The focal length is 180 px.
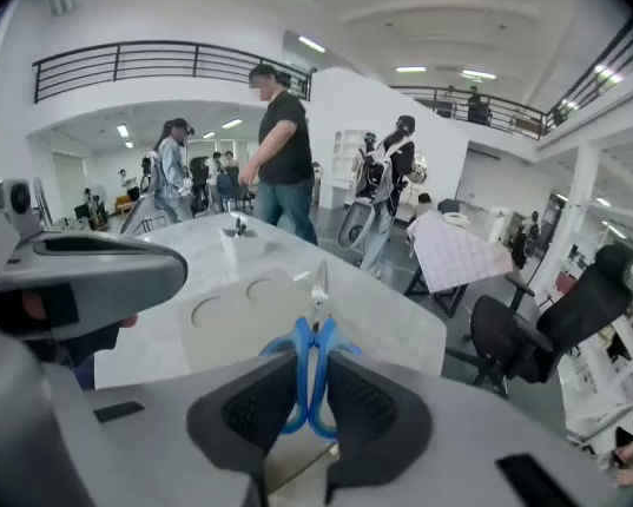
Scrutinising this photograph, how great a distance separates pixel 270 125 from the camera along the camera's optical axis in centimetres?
101.7

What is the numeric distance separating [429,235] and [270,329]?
4.216 feet

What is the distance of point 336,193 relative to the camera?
4.24 metres

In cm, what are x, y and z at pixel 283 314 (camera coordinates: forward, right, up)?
(28.5, -5.6, -10.3)

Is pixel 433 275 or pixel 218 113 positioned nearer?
pixel 433 275

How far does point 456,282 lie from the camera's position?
105.8cm

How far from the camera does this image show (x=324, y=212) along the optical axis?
3.96 meters

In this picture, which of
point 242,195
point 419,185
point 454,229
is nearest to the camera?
point 454,229

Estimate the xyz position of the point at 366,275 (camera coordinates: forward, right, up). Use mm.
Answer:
(496, 144, -62)

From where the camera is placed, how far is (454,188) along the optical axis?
2756 mm

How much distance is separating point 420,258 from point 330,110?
442.5 centimetres

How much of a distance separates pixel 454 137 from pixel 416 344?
3988 mm

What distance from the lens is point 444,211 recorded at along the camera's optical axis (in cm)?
274.3

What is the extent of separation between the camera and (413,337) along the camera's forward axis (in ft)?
1.01

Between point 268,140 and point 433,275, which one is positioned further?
point 433,275

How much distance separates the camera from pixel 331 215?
3.85 m

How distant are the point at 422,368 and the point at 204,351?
1.176 feet
